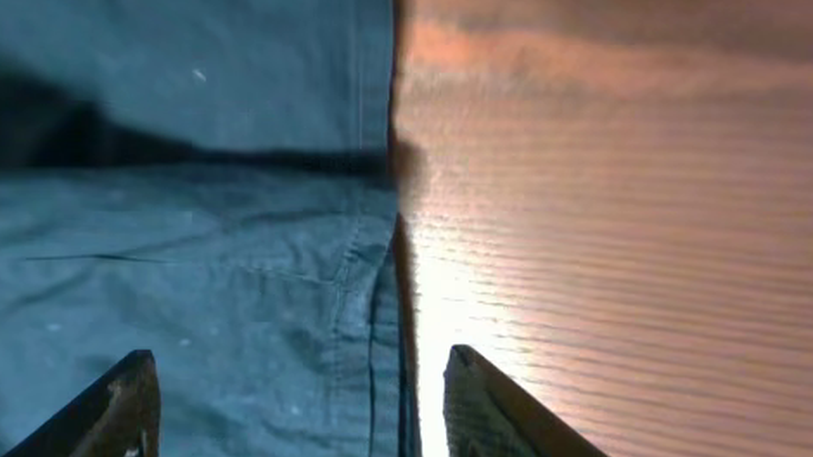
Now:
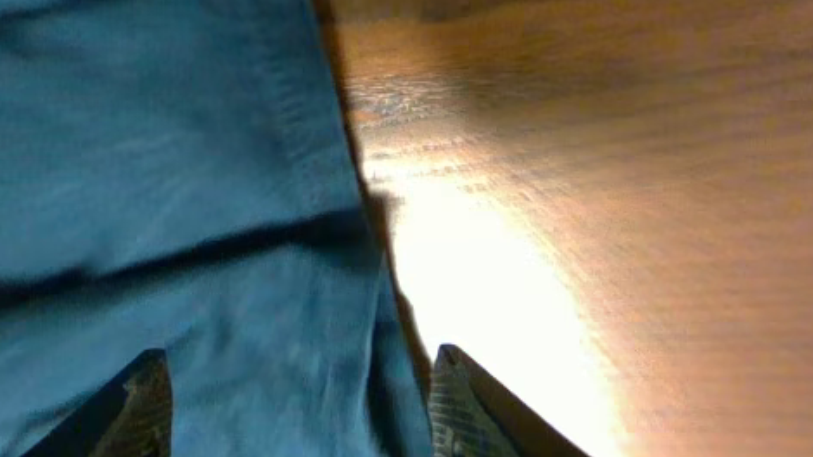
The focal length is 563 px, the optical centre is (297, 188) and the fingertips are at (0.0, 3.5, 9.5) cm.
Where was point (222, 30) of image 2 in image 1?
[331, 1]
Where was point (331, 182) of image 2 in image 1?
[373, 123]
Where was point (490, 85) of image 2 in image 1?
[493, 80]
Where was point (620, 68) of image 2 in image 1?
[578, 86]
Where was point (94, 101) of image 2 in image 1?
[236, 23]
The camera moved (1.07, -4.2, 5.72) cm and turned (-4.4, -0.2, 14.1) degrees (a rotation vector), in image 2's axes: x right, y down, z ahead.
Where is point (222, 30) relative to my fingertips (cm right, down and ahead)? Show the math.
Same point in image 1: (331, 1)
Lens distortion: small
Without the rotation = (331, 1) rotated by (4.4, 0.2, -14.1) degrees = (281, -51)
Disparity in y = -51 - 30 = -81 px
Pixels from centre = -51 - 188 = -239 px
Depth = (focal length * move down - pixels from centre * move ahead) / disparity = (563 * (-4.2) - (-239) * 5.72) / (-81) = (-2364.6 - (-1367.08)) / (-81) = -997.52 / (-81) = 12.3 cm
Right of the camera = (x - centre x) * depth / focal length = (222 - 297) * 12.3 / 563 = -1.6 cm
Down from the camera = (y - centre y) * depth / focal length = (30 - 188) * 12.3 / 563 = -3.5 cm
From the fingertips = (right, down, depth) - fingertips = (-1.6, -3.5, 12.3) - (0.0, 3.5, 9.5) = (-1.6, -7.0, 2.8) cm
Between the fingers? no
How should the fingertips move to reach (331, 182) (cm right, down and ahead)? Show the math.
Same point in image 1: (373, 123)
Lens distortion: small
Without the rotation = (373, 123) rotated by (4.4, 0.2, -14.1) degrees = (352, 62)
Disparity in y = 62 - 182 = -120 px
Pixels from centre = 62 - 188 = -126 px
Depth = (focal length * move down - pixels from centre * move ahead) / disparity = (563 * (-4.2) - (-126) * 5.72) / (-120) = (-2364.6 - (-720.72)) / (-120) = -1643.88 / (-120) = 13.7 cm
Right of the camera = (x - centre x) * depth / focal length = (331 - 297) * 13.7 / 563 = 0.8 cm
Down from the camera = (y - centre y) * depth / focal length = (182 - 188) * 13.7 / 563 = -0.1 cm
From the fingertips = (right, down, depth) - fingertips = (0.8, -0.1, 13.7) - (0.0, 3.5, 9.5) = (0.8, -3.6, 4.2) cm
Between the fingers? no
